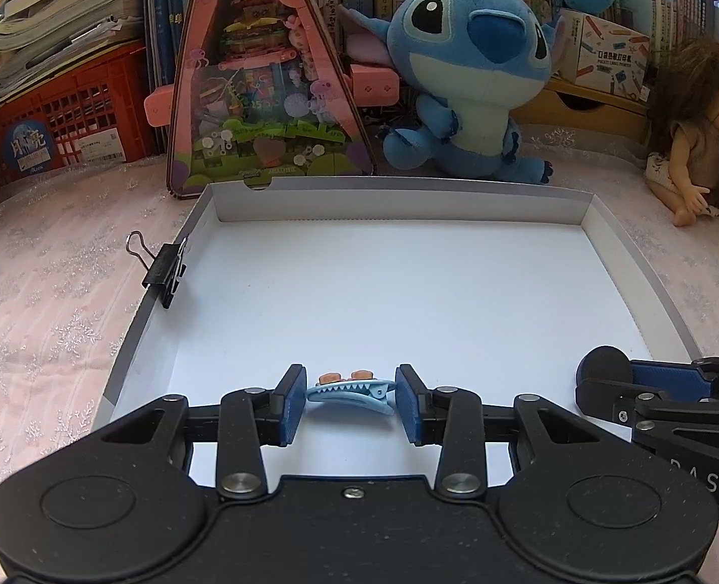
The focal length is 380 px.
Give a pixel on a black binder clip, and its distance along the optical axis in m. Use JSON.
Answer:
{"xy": [163, 272], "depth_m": 0.182}

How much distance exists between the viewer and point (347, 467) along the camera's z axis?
148 millimetres

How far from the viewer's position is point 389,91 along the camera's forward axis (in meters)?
0.288

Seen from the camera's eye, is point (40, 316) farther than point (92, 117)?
No

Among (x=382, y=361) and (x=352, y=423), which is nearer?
(x=352, y=423)

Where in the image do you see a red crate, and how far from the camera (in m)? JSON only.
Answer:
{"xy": [69, 122], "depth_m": 0.301}

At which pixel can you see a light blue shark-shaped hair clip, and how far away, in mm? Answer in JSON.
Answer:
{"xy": [350, 394], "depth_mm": 152}

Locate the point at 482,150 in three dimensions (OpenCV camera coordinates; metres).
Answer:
(0.104, -0.119, 0.290)

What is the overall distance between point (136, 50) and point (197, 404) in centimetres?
35.9

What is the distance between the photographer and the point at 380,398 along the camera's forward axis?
0.155 metres

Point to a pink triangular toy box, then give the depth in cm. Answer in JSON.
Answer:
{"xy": [265, 97], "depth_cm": 26.5}

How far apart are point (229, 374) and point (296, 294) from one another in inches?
2.52

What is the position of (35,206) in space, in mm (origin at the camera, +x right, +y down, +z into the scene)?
(-360, -93, 294)

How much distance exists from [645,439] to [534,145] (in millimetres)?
361

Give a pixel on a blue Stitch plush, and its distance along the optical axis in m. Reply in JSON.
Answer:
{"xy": [467, 67], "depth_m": 0.241}

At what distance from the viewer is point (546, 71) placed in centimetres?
25.4

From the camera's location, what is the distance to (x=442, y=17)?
22.3 centimetres

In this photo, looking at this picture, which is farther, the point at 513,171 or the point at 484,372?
the point at 513,171

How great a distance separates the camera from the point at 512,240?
0.255m

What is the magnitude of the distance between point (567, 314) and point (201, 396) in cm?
21.3

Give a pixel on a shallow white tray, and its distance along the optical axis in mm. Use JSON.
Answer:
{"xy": [395, 202], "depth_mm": 261}

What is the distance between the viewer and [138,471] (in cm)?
5.6

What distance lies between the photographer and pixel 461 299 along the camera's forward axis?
0.217 m
